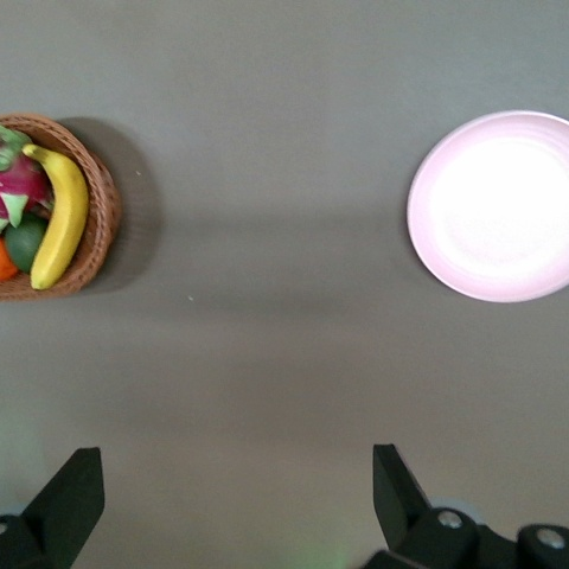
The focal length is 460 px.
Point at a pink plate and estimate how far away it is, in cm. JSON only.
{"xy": [513, 205], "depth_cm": 48.1}
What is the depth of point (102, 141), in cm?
62.6
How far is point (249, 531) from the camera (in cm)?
71.6
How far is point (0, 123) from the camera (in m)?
0.577
